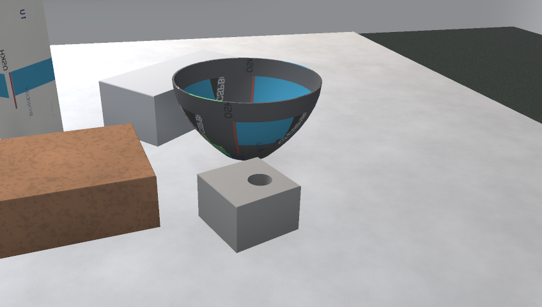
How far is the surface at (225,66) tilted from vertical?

About 9 deg.

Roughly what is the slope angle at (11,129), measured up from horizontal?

About 90 deg.

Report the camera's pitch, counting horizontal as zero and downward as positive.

About 26 deg.

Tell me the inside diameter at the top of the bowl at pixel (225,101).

About 6.1 in.

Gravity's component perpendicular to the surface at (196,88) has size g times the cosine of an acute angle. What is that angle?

About 66 deg.

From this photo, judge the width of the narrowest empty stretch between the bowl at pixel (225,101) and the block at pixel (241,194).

About 1.4 in.

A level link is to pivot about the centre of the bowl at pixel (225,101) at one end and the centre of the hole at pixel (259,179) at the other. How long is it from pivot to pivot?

About 5.9 in.

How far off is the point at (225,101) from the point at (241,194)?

About 4.3 in.

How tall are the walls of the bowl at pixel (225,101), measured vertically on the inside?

About 3.1 in.

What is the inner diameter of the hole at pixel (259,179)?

About 0.8 in.

